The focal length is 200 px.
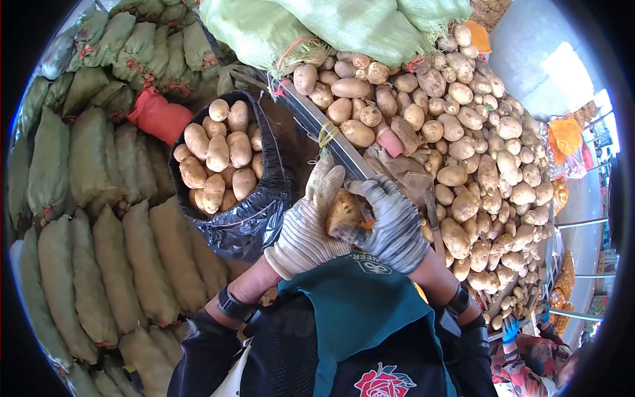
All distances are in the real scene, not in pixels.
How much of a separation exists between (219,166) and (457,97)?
697 mm

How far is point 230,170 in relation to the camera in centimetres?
59.4

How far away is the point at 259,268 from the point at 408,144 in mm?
415

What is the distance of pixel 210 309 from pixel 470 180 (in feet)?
2.28

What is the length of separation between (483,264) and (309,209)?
0.54m

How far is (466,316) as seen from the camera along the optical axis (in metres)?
0.22

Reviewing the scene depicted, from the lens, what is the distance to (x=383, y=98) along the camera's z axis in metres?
0.45

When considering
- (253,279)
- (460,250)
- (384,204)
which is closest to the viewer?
(384,204)

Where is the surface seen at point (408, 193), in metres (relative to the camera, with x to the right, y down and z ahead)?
(0.234, -0.025, 0.467)

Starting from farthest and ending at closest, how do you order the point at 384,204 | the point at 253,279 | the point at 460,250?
the point at 460,250 → the point at 253,279 → the point at 384,204

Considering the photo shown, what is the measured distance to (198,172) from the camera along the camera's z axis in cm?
54.5

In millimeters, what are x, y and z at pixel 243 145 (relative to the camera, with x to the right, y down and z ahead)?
(-214, -175, 570)

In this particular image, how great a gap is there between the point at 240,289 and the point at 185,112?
4.544ft

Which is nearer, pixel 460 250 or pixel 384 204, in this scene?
pixel 384 204

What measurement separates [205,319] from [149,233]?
39.33 inches

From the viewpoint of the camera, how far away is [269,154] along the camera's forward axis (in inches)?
22.88

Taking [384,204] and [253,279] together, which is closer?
[384,204]

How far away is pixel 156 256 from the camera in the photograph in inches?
33.27

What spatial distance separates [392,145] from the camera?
44.2cm

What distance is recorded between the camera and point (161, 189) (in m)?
1.12

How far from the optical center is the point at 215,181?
21.30 inches

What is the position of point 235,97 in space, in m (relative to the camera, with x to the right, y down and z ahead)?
(-0.268, -0.362, 0.586)
